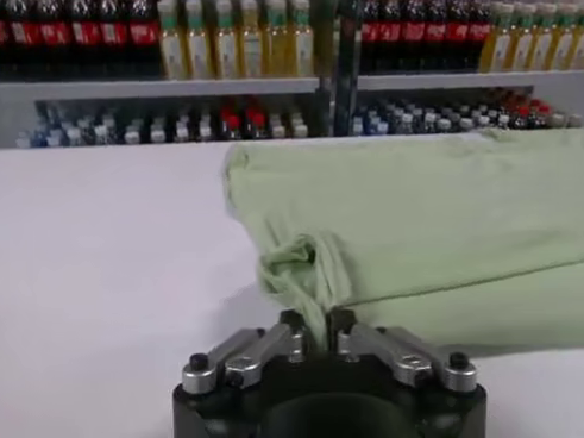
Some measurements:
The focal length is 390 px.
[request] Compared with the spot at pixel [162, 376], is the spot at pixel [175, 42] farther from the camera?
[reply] Yes.
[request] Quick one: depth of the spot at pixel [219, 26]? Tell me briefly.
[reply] 1.019 m, roughly.
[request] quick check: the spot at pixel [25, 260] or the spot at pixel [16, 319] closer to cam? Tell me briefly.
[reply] I'd say the spot at pixel [16, 319].
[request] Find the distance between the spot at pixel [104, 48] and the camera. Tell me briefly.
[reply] The camera is 1.005 m from the spot at pixel [104, 48].
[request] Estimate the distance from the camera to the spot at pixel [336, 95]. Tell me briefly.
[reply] Maybe 1.091 m.
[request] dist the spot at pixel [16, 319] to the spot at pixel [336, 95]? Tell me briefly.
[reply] About 0.997 m apart.
